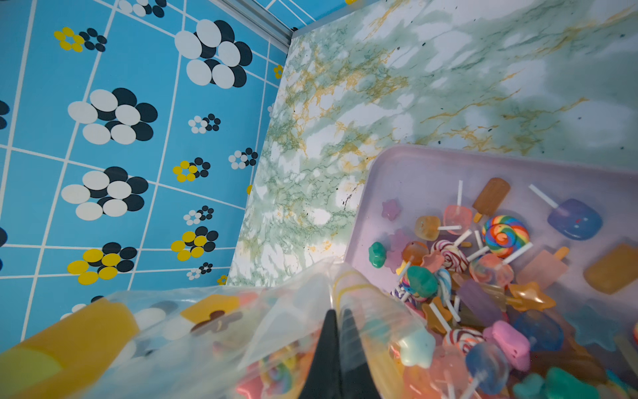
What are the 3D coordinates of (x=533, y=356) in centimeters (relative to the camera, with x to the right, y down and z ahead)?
(11.3, 8.5, 12.5)

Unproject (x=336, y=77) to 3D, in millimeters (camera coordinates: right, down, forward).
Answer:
(8, -171, 347)

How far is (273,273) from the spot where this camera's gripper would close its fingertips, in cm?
31.2

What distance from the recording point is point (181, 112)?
1.557 ft

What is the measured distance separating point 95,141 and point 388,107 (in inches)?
20.41

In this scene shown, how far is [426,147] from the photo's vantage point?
21.3 centimetres

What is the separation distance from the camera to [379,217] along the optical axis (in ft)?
0.807

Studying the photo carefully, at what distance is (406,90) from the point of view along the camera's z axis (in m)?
0.253

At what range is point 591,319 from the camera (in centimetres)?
12.7

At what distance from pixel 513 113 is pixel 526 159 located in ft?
0.139

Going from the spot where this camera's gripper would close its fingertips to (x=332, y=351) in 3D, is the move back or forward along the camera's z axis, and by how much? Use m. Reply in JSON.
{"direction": "back", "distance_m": 0.026}

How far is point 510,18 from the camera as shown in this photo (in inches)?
7.52

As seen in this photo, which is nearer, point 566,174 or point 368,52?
point 566,174

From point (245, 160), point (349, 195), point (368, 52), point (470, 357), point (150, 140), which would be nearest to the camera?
point (470, 357)

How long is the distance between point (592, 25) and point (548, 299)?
17.8 cm

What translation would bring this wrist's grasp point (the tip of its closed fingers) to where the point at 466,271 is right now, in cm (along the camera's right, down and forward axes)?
(10.4, 0.5, 7.8)

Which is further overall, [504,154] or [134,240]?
[134,240]

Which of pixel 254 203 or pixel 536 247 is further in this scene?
pixel 254 203

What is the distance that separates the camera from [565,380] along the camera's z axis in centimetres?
10.8

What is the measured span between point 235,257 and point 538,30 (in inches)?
22.59

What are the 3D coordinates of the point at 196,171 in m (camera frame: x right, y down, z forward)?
(-0.314, -0.052, 0.519)

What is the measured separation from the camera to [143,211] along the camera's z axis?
0.476 metres

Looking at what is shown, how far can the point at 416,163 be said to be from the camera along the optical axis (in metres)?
0.225

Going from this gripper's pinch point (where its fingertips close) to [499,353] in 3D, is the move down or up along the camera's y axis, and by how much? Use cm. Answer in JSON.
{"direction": "down", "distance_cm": 3.6}

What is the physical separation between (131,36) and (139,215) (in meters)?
0.318

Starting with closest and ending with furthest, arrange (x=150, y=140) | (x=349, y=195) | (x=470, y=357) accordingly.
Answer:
(x=470, y=357)
(x=349, y=195)
(x=150, y=140)

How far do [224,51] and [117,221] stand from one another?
1.323 feet
